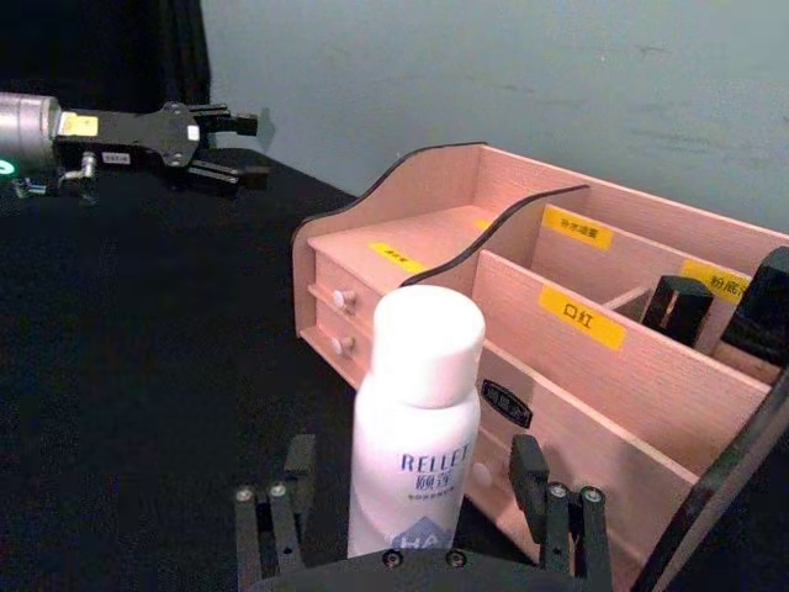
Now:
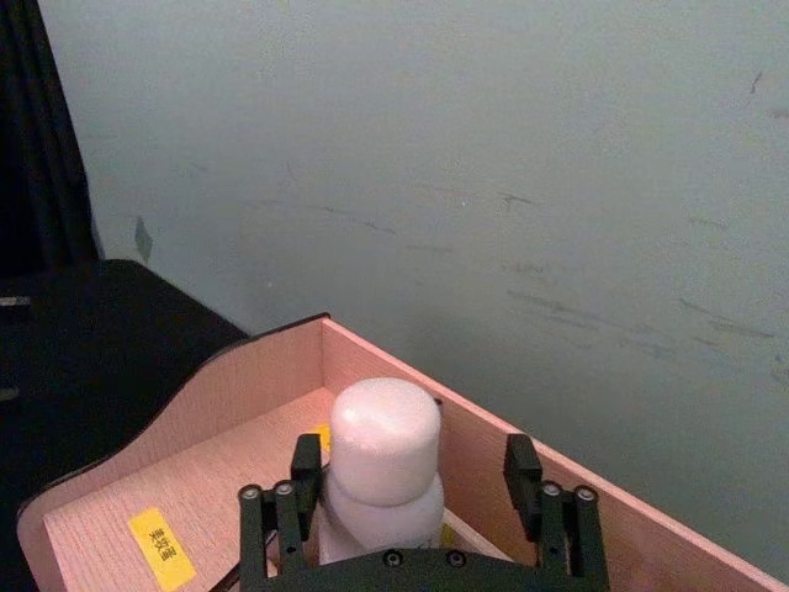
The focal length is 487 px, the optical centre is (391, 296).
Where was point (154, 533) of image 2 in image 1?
[388, 251]
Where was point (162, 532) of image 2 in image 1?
[393, 251]
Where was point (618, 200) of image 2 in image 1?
[742, 40]
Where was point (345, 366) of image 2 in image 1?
[497, 182]
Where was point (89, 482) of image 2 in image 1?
[333, 224]
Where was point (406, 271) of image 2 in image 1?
[538, 124]
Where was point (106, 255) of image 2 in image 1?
[220, 146]
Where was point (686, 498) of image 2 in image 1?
hidden
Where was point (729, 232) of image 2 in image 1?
out of view
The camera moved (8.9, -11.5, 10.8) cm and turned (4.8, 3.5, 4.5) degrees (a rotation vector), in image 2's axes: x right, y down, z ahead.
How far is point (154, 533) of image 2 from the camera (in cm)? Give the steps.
Match in image 1: (388, 251)
Lens distortion: small
With the camera's turn undone = (388, 251) rotated by (-4.8, -3.5, -4.5) degrees = (356, 293)
Parallax in y = 293 - 533 = -240 px
Pixels from centre = 293 - 296 = -3 px
Depth = (focal length * move down - pixels from centre * move ahead) / parallax = (487 * (-11.5) - (-3) * 10.8) / (-240) = (-5600.5 - (-32.4)) / (-240) = -5568.1 / (-240) = 23.2 cm
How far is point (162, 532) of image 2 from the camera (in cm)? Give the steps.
Match in image 1: (393, 251)
Lens distortion: small
With the camera's turn undone = (393, 251) rotated by (-4.8, -3.5, -4.5) degrees = (361, 293)
Parallax in y = 293 - 532 = -239 px
Pixels from centre = 293 - 296 = -3 px
Depth = (focal length * move down - pixels from centre * move ahead) / parallax = (487 * (-11.5) - (-3) * 10.8) / (-239) = (-5600.5 - (-32.4)) / (-239) = -5568.1 / (-239) = 23.3 cm
